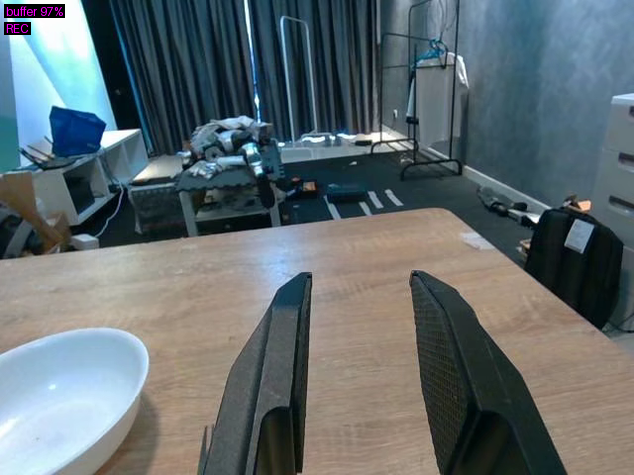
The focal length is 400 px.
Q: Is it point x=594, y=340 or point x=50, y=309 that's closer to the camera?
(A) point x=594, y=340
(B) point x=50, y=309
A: (A)
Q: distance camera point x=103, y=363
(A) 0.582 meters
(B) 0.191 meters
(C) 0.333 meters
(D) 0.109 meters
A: (C)
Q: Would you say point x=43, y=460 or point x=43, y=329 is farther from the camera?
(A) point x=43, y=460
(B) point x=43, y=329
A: (B)
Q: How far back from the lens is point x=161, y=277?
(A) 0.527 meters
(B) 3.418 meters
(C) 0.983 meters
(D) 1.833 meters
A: (A)
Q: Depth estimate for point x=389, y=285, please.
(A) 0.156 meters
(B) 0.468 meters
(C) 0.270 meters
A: (B)
